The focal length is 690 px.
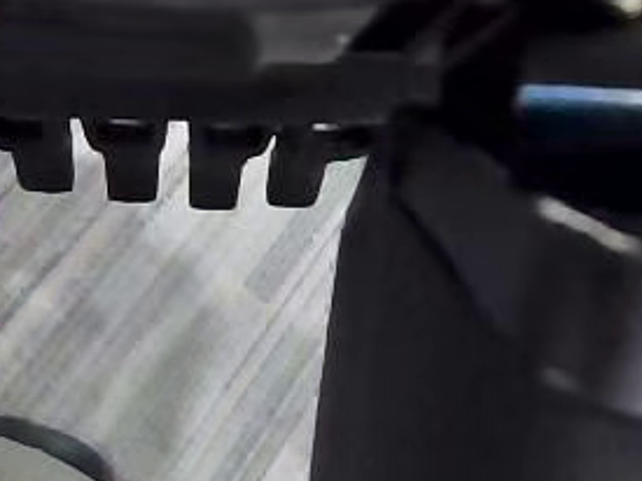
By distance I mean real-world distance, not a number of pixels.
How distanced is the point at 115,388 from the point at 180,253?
0.133m

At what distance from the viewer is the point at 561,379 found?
1.98 inches

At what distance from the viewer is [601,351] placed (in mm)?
49

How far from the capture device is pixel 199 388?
0.612 metres

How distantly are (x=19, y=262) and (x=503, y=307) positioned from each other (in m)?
0.573

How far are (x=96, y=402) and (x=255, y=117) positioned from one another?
54.4 centimetres

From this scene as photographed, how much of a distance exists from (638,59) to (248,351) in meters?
0.595

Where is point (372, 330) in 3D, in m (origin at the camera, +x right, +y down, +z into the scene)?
(0.004, 0.008, 0.065)

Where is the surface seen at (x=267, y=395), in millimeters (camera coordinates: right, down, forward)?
(-49, 142, 638)

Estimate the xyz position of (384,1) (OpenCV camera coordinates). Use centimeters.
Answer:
(0.5, -1.9, 5.7)

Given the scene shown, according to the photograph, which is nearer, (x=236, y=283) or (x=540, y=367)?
(x=540, y=367)

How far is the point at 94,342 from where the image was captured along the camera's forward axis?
0.578 metres

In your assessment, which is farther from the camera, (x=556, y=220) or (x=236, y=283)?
(x=236, y=283)

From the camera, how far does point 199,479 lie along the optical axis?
60.1 centimetres

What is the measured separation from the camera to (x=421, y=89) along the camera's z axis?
0.070 meters

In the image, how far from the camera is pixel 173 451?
594 mm

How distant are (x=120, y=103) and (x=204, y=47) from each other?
0.019m

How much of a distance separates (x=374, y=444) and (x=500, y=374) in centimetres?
1.6

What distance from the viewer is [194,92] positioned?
0.074 metres

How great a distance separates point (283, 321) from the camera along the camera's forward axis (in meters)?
0.654
